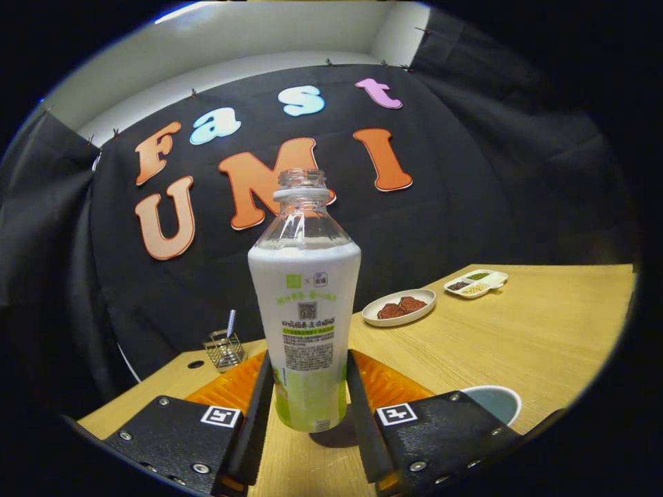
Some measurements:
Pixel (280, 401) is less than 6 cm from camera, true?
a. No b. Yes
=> a. No
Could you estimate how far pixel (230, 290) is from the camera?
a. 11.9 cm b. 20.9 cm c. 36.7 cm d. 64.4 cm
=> d. 64.4 cm
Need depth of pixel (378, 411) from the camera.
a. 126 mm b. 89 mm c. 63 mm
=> c. 63 mm
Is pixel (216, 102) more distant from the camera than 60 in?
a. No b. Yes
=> a. No
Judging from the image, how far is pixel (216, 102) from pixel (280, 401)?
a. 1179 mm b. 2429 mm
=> a. 1179 mm
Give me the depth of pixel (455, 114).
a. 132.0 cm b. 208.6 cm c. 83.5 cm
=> c. 83.5 cm
